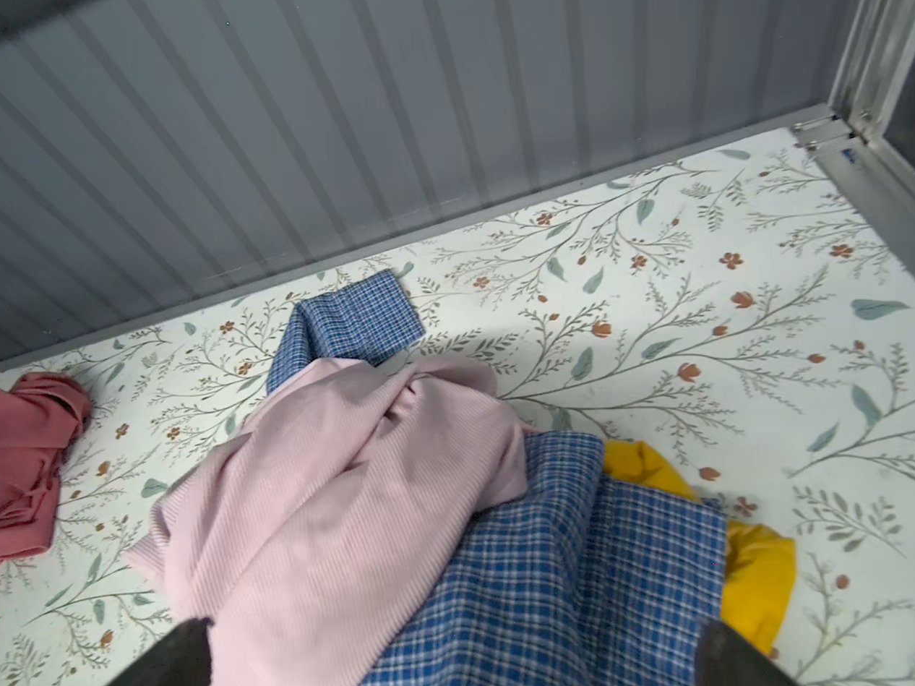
How much do the fingers need to go left or right to get in line with the blue checked fabric at x=361, y=321? (Unit: millimetres)
87 mm left
How far in front of the end effector tip, along its axis, is the blue checked fabric at x=361, y=321? (Unit: millimetres)
385 mm
aim check on the pale pink garment at x=298, y=544, tolerance 50 mm
True or false?
False
How far must I push the gripper forward so the fingertips line up with the pale pink garment at x=298, y=544? (Unit: millimetres)
92 mm
